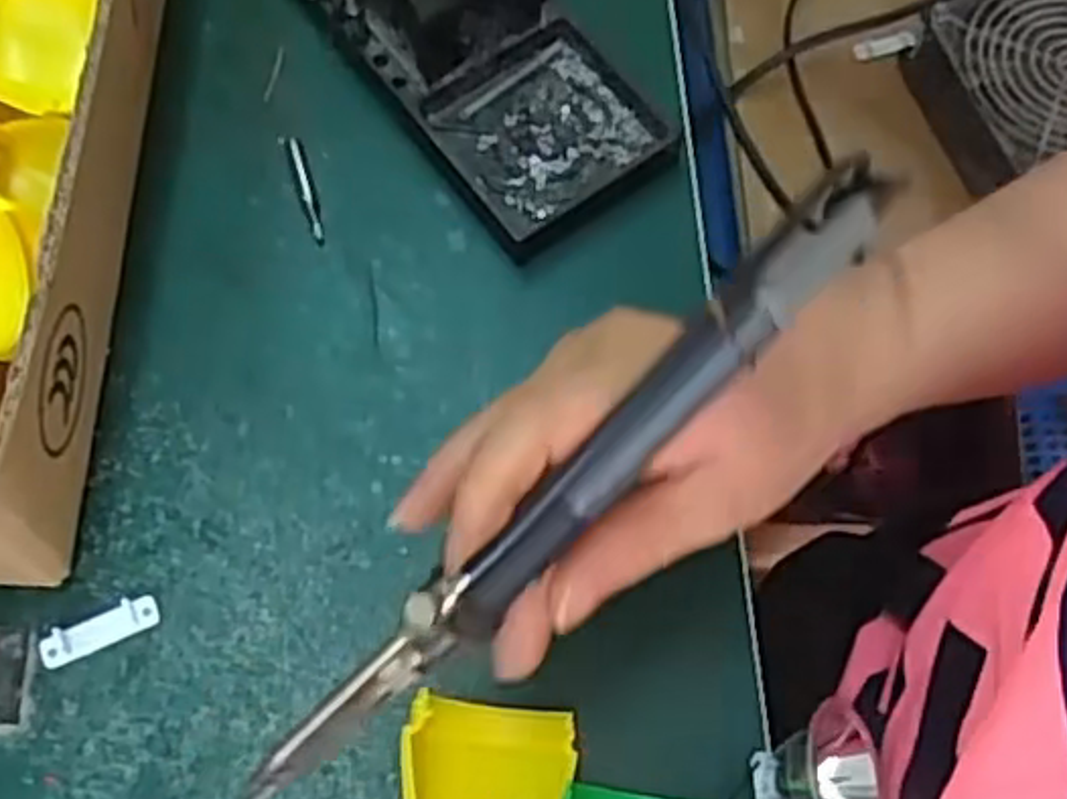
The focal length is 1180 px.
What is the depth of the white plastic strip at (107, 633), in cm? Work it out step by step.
Edges: (38, 658), (159, 606)
Actual size ≈ 4.1 cm
Size in pixels = √((159 - 38)² + (658 - 606)²) = 132 px
Distance = focal length × actual size / size in pixels = 1180 × 4.1 / 132 = 36.7 cm
